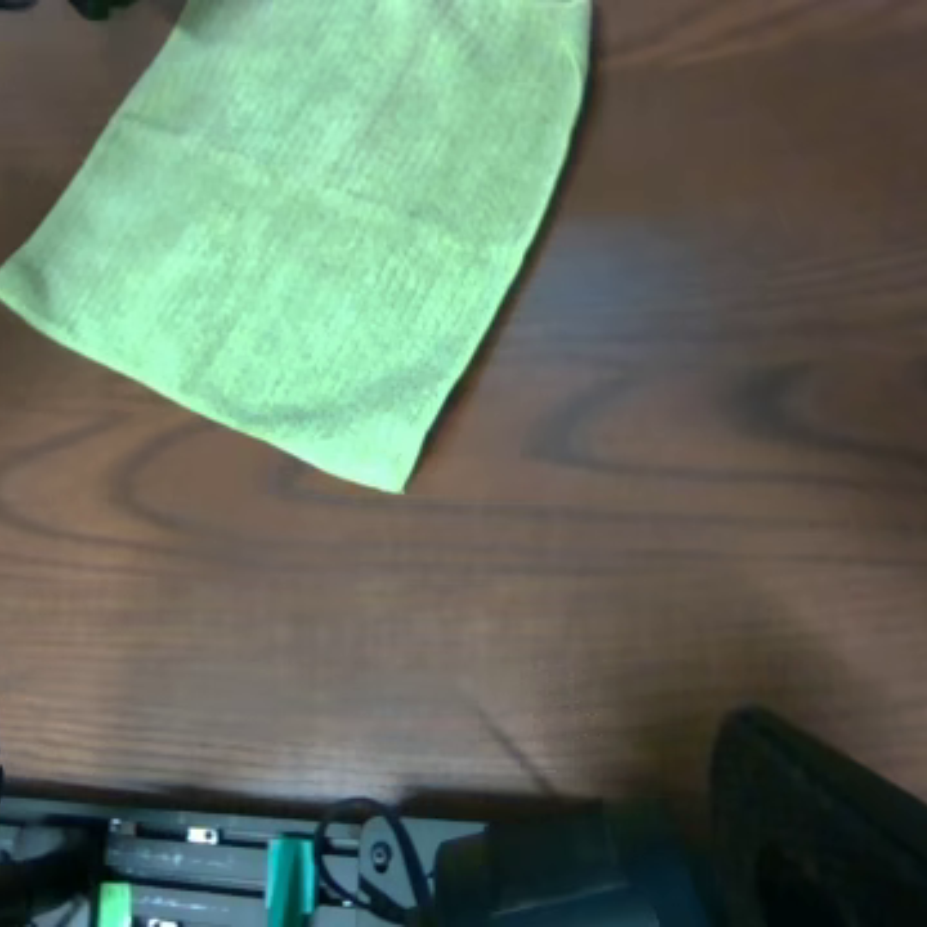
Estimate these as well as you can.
the lime-green cloth at <271, 253> side relative to gripper (left/right)	Left.
forward distance from the jaw tips along the gripper's axis to the lime-green cloth at <271, 253>	41.6 cm.
